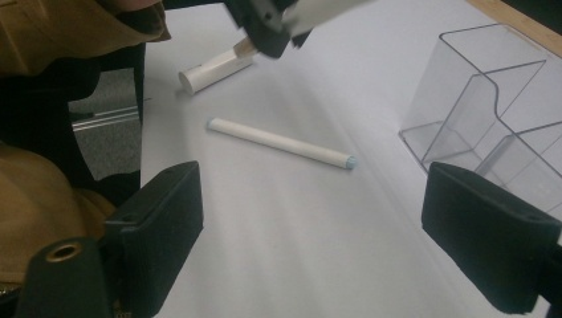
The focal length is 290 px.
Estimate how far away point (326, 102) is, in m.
0.313
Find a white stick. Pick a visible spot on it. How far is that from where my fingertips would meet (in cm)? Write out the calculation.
Where the fingertips would meet: pixel (303, 181), depth ≈ 11.2 cm
White stick: pixel (279, 142), depth ≈ 26.5 cm
Ahead = object depth - fingertip depth = 26.5 - 11.2 = 15.3 cm
Right of the fingertips ≈ -1.0 cm
Down from the fingertips ≈ -2.4 cm
Straight-line distance = √(ahead² + right² + down²) = √(15.3² + (-1.0)² + (-2.4)²) = 15.5 cm
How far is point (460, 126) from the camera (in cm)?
20.5
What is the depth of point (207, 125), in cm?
29.2
